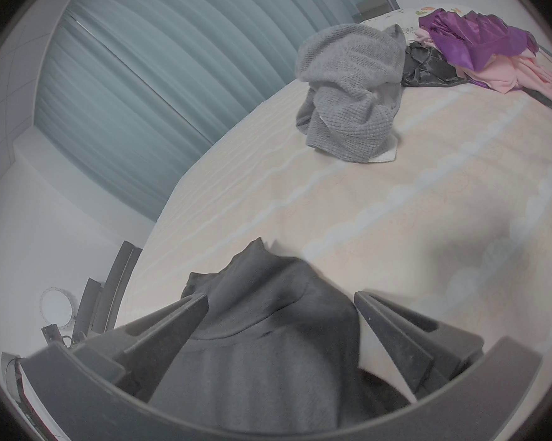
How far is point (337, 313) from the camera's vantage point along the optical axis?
3.30 inches

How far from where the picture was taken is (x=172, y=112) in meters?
1.07

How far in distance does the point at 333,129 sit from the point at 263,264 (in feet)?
0.45

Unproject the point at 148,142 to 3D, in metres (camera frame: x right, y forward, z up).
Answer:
(-1.268, 1.250, 0.759)

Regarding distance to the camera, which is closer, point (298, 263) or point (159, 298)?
point (298, 263)

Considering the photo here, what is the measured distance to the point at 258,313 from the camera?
0.11 meters

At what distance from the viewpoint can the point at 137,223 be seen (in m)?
1.92

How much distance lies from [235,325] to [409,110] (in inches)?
11.76

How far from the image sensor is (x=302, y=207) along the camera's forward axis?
168 mm

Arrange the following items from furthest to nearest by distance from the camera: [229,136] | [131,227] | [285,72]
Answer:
[131,227] > [285,72] > [229,136]

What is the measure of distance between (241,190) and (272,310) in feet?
0.75

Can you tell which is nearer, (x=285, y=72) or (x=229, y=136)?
(x=229, y=136)

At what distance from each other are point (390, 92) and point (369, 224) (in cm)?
18.5

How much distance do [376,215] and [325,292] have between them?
71 millimetres

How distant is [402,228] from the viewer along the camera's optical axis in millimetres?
95

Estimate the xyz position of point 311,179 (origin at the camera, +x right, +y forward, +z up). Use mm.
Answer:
(41, 183, 48)

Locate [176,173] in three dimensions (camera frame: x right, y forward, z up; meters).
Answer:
(-1.084, 1.556, 0.504)

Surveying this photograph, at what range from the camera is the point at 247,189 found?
277mm

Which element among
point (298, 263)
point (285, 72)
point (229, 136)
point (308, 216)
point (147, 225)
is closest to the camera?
point (298, 263)

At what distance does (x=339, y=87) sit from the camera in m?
0.12

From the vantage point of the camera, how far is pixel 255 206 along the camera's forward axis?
0.753 ft

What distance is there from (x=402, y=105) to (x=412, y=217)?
0.568 ft

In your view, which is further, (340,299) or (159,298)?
(159,298)
